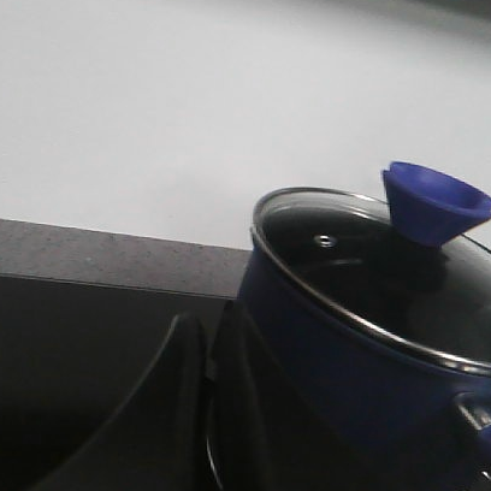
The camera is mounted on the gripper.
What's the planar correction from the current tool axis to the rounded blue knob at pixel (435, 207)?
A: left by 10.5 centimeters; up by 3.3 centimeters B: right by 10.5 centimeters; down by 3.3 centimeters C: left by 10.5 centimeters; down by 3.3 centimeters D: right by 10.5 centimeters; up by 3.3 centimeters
B
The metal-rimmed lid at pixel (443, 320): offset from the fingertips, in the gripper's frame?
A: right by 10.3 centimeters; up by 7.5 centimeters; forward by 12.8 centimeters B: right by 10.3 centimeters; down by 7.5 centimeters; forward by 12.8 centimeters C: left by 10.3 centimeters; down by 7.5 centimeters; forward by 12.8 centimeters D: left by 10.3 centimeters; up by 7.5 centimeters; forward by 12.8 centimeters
B
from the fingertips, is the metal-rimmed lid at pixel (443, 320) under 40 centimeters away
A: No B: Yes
B
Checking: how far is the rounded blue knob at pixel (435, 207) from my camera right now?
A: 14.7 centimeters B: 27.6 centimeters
B
